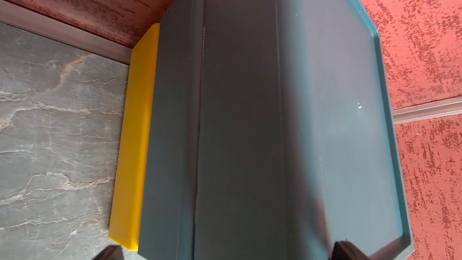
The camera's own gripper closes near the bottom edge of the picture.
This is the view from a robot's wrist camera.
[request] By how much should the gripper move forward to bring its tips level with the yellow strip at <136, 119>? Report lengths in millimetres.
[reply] That'd be 135 millimetres.
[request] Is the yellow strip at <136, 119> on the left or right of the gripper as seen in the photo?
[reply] Pretty sure it's left.
